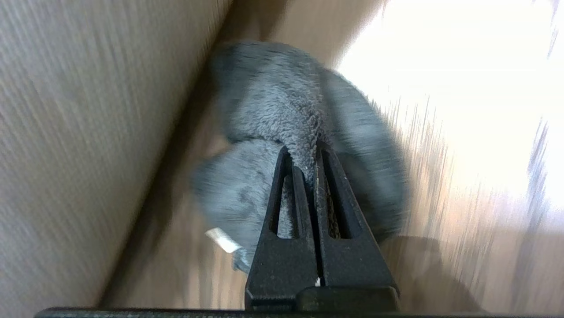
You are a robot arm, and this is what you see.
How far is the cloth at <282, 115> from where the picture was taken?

about 13.8cm

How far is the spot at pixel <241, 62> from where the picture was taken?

about 16.0cm

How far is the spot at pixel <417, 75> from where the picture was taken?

about 14.2cm

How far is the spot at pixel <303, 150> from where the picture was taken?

about 12.5cm

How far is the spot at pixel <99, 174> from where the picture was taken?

about 15.3cm

